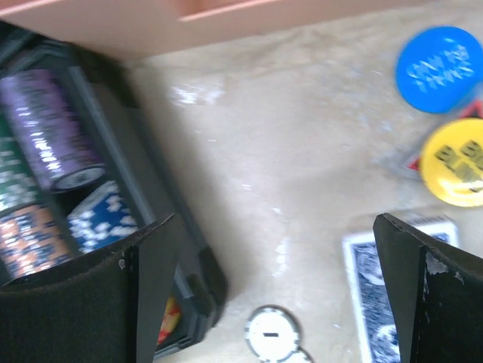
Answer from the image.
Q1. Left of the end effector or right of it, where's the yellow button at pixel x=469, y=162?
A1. right

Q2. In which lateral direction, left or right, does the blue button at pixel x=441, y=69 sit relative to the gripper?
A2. right

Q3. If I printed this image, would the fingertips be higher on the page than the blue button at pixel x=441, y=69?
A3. no

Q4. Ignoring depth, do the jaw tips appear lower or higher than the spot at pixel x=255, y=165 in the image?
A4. lower

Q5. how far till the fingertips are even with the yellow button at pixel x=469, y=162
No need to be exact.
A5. approximately 4cm

